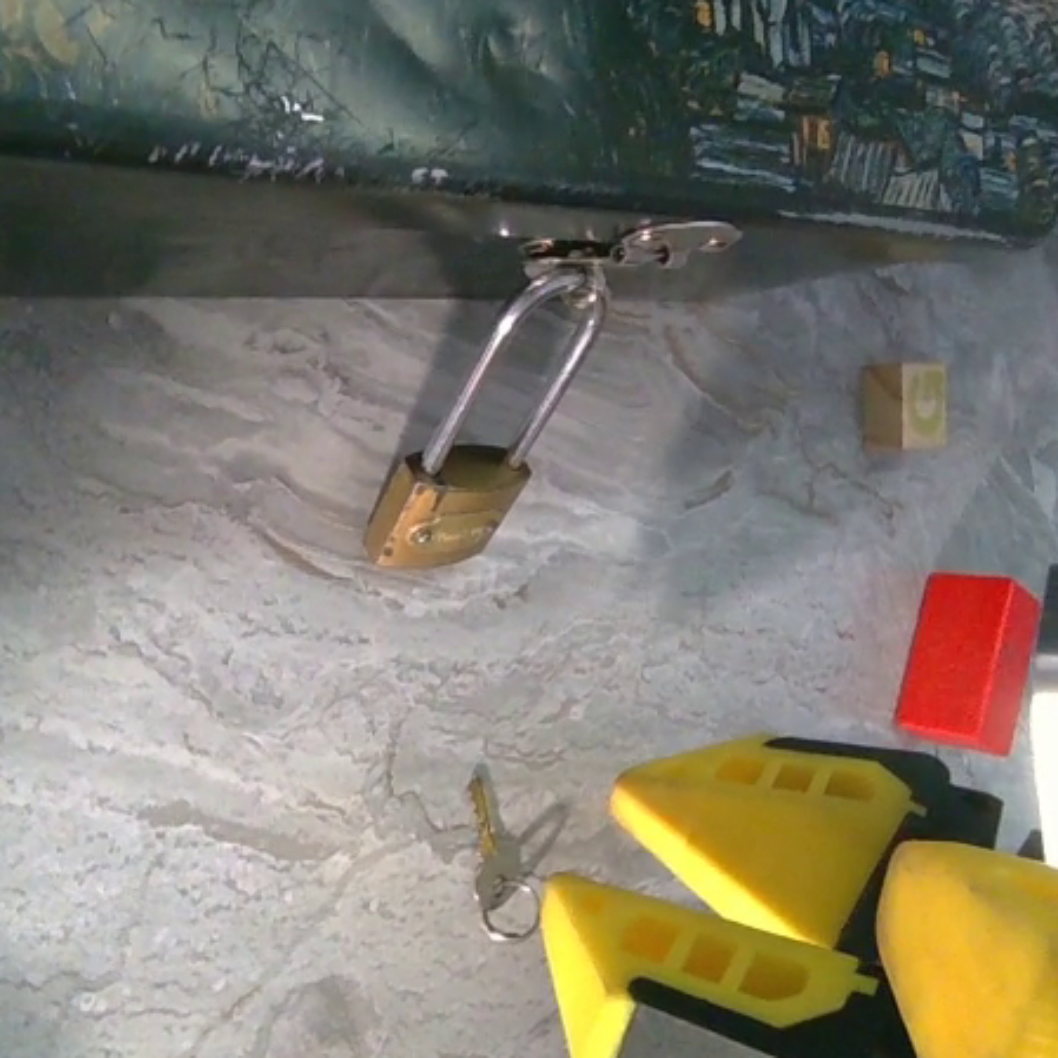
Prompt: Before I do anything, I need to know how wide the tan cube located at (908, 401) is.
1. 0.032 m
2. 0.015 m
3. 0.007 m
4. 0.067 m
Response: 1

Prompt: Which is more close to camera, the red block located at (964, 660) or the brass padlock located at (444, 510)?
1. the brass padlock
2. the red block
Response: 1

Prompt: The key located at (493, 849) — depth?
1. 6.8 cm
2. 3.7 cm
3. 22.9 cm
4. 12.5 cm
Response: 3

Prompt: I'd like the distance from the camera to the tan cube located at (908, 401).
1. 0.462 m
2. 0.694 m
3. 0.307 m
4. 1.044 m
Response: 3

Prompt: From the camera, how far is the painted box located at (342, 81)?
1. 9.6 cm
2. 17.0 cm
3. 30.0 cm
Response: 1

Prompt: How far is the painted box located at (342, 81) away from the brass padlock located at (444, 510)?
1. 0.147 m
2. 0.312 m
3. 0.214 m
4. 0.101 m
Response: 4

